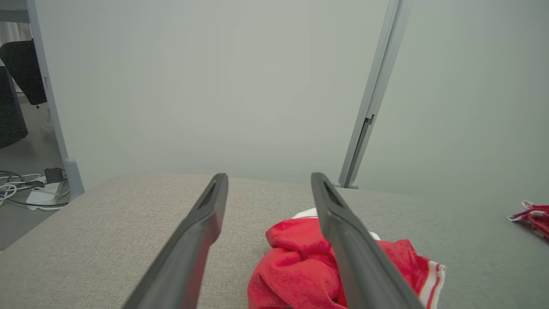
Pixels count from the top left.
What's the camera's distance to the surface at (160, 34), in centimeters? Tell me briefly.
The camera is 55.5 centimeters from the surface at (160, 34).

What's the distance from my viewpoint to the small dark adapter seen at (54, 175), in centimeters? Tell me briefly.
Roughly 91.2 centimeters.

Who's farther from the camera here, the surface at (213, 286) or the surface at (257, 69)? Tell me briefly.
the surface at (257, 69)

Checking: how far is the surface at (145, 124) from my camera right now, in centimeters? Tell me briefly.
Maybe 64.5 centimeters.

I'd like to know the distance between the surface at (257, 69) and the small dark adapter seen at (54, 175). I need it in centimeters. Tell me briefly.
Approximately 105.3 centimeters.

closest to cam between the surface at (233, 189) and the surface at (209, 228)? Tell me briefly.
I'd say the surface at (209, 228).

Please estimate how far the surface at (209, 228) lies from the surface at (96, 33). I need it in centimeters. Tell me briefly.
Just about 72.8 centimeters.

